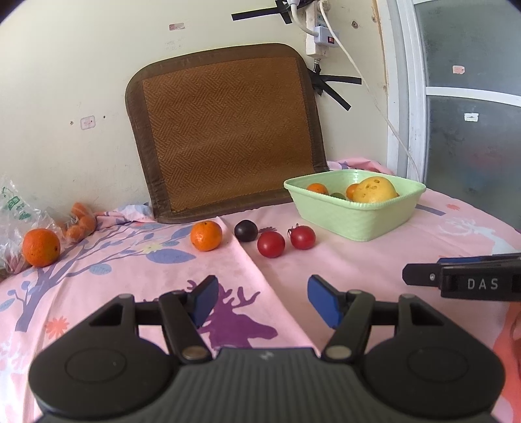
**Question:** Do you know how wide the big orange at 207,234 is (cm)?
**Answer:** 3.9 cm

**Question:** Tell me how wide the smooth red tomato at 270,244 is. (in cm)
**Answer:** 3.0 cm

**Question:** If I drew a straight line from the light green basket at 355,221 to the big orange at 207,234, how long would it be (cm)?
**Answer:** 17.2 cm

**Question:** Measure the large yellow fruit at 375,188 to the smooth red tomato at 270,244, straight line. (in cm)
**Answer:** 15.8 cm

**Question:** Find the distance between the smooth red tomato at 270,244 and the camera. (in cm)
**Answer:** 25.7 cm

